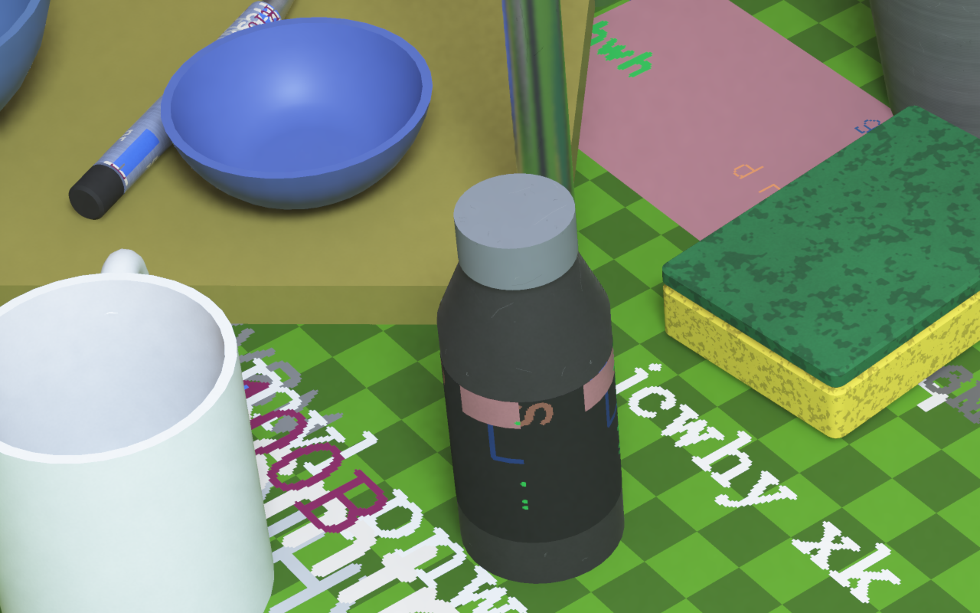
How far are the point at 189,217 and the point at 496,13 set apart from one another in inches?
5.27

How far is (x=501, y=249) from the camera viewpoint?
75.0 cm

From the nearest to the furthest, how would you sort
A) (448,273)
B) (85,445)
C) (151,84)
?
(85,445)
(448,273)
(151,84)

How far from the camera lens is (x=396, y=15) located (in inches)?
39.18

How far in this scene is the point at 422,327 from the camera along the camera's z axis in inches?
35.31

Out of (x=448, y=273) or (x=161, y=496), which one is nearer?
(x=161, y=496)

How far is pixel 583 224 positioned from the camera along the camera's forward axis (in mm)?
928

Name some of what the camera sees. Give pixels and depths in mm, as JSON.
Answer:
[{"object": "bowl", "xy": [298, 109], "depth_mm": 950}, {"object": "mug", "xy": [142, 497], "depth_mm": 757}]

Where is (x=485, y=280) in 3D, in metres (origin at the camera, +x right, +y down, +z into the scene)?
(-0.001, -0.006, 0.759)

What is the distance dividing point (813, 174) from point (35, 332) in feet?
0.774

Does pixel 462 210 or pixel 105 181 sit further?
pixel 105 181

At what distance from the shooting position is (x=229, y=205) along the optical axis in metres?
0.925

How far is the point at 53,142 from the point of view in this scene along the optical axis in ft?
3.136

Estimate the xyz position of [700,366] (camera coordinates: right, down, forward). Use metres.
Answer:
(0.059, 0.017, 0.875)

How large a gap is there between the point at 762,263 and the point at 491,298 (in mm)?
131

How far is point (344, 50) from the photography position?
3.108 feet

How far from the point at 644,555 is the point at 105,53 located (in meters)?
0.280

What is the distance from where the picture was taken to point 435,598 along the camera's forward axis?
81.2 centimetres
